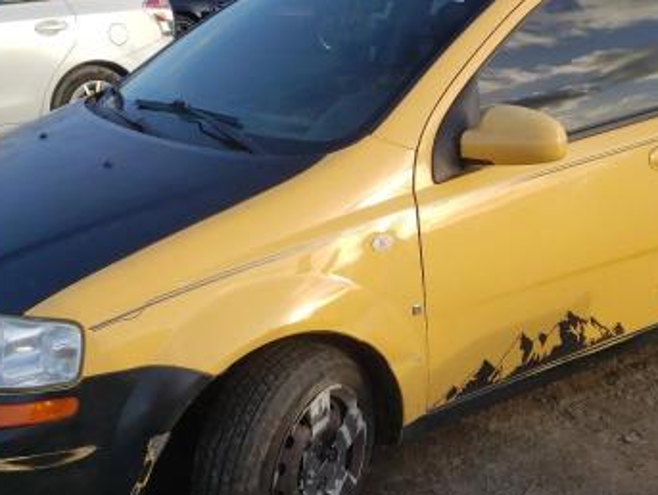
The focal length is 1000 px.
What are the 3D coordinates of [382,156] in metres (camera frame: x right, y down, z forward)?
(0.15, -0.25, 2.69)

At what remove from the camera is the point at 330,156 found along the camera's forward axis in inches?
105

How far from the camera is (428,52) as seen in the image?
2.91 meters

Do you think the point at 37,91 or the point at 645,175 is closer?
the point at 645,175

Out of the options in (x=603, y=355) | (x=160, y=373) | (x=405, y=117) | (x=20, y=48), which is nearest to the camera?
(x=160, y=373)

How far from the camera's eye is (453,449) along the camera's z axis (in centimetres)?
338

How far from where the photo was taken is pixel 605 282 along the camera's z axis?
3228 mm

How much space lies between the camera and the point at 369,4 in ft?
10.8

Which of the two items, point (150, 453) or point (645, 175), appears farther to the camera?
point (645, 175)

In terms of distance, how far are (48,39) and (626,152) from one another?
5026 mm

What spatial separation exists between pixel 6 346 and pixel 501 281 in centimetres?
140

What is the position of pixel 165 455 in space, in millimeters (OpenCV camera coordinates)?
(-418, 534, 2580)

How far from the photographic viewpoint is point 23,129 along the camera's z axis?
3.47 meters

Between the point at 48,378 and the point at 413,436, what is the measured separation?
1127mm

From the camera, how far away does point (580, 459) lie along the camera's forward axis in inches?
131

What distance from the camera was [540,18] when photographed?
306 centimetres

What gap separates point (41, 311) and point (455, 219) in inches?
45.0

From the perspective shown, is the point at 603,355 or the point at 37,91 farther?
the point at 37,91

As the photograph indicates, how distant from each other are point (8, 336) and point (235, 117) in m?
1.09

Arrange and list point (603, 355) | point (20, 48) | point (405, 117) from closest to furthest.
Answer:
point (405, 117)
point (603, 355)
point (20, 48)

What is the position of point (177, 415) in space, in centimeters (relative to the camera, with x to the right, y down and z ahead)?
(-36, 40, 237)

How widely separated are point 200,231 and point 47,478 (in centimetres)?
67

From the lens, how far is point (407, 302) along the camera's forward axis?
272cm
